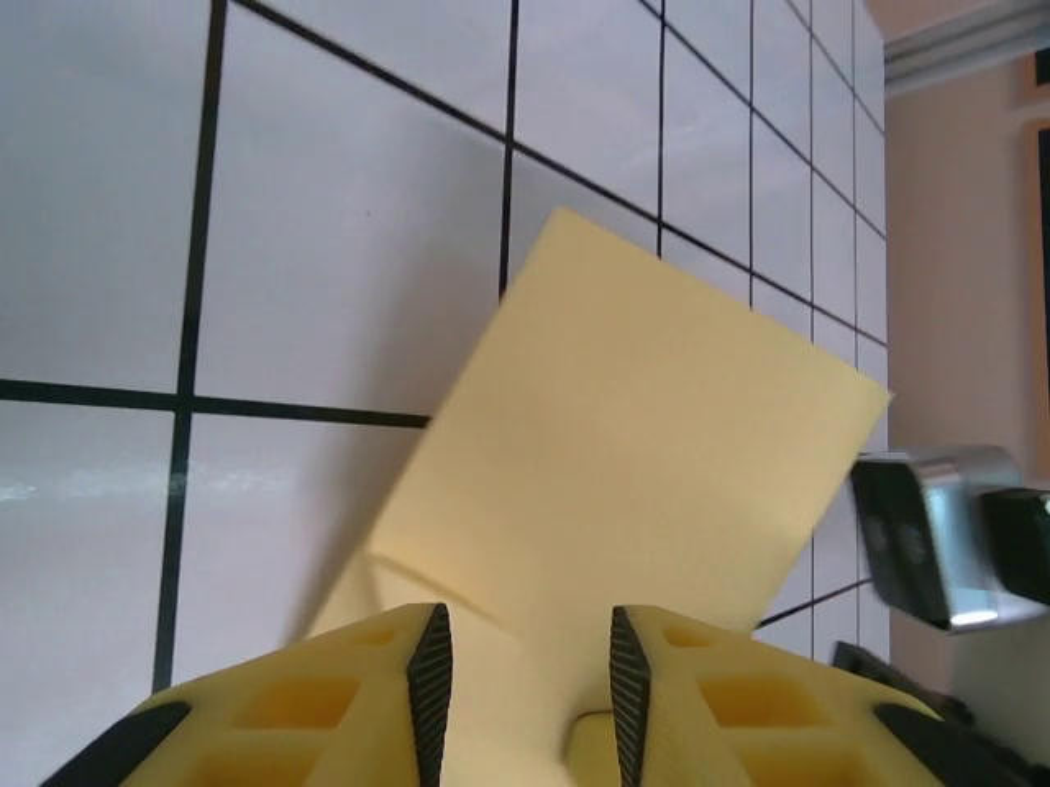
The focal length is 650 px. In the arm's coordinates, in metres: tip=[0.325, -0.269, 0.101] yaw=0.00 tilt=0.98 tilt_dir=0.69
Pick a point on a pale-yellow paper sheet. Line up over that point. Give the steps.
Pale-yellow paper sheet: pixel (640, 443)
Spot straight below the gripper: (242, 563)
Offset right in the image ≈ 0.062 m
Offset up in the image ≈ 0.028 m
Image right, in the arm's axes = (cos(yaw), sin(yaw)) = (cos(0.00), sin(0.00)) = (1.000, 0.000)
Image up, in the arm's axes = (-sin(yaw), cos(yaw)) = (0.000, 1.000)
Move = offset right * image right + offset up * image up = 0.062 * (1.000, 0.000) + 0.028 * (0.000, 1.000) = (0.062, 0.028) m
Goal = tip + move = (0.325, -0.269) + (0.062, 0.028) = (0.387, -0.241) m
Length of the move = sqrt(0.062^2 + 0.028^2) = 0.068 m
Lined up before the move (within 0.02 m)? 0.068 >= 0.02, so no
